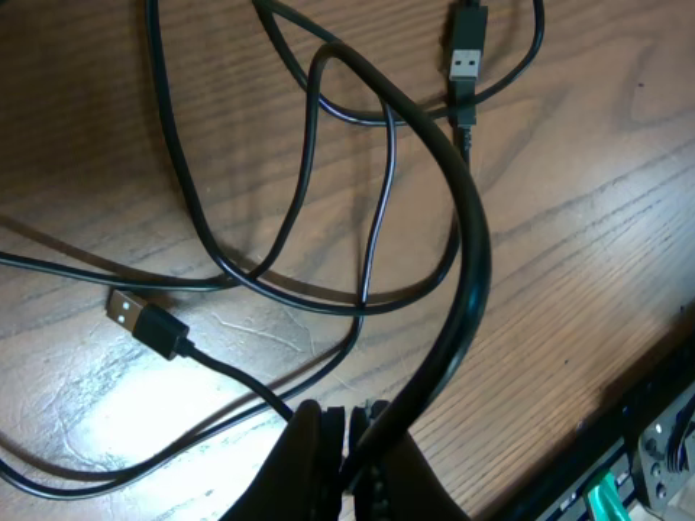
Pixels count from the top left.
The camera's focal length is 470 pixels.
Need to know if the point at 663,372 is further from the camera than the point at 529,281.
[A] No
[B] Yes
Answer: [B]
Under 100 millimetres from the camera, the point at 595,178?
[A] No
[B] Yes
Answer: [A]
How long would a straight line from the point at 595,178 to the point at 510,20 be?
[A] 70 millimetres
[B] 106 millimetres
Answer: [B]
